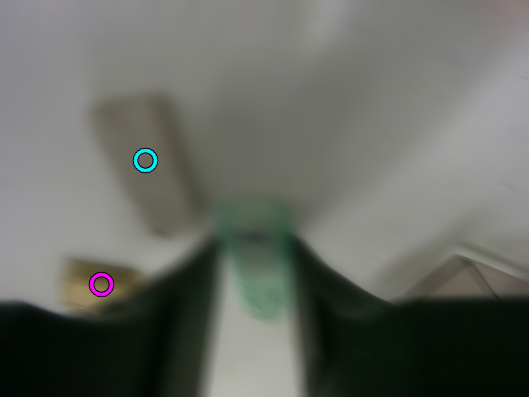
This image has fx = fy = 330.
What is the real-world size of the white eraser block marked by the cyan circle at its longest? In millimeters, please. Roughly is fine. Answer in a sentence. The overall length of the white eraser block marked by the cyan circle works out to 55 mm.
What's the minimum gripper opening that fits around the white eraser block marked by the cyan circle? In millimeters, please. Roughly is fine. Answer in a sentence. To fit around the white eraser block marked by the cyan circle, the fingers should spread 23 mm.
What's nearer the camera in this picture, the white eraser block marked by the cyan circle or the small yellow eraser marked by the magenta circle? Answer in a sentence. The white eraser block marked by the cyan circle and the small yellow eraser marked by the magenta circle differ in depth, and the closer of them is the white eraser block.
